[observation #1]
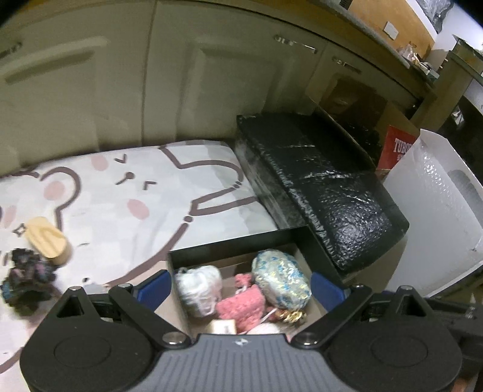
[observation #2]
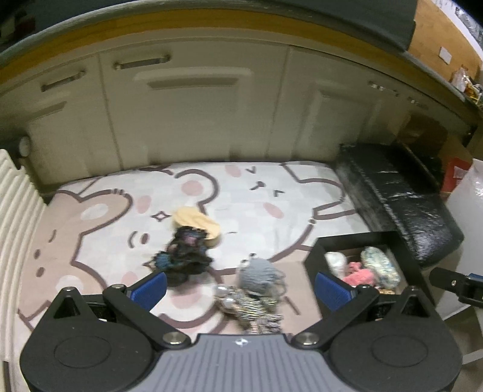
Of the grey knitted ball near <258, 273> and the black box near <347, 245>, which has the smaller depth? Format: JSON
{"answer": "grey knitted ball"}
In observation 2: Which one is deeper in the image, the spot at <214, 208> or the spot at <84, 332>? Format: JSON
{"answer": "spot at <214, 208>"}
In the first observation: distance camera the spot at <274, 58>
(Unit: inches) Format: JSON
{"answer_in": 13.8}
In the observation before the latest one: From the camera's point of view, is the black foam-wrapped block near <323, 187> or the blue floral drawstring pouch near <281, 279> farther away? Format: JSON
{"answer": "black foam-wrapped block"}
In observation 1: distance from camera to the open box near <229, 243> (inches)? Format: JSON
{"answer_in": 10.3}
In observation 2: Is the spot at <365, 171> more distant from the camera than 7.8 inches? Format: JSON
{"answer": true}
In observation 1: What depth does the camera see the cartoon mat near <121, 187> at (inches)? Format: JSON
{"answer_in": 13.3}
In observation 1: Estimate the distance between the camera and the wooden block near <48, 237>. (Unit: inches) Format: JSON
{"answer_in": 8.9}
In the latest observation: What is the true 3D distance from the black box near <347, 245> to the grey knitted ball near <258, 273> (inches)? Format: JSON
{"answer_in": 6.9}
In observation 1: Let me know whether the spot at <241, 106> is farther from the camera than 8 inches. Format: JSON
{"answer": true}
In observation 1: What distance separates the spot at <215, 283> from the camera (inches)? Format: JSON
{"answer_in": 9.5}
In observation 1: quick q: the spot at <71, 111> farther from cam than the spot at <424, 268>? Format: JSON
{"answer": false}
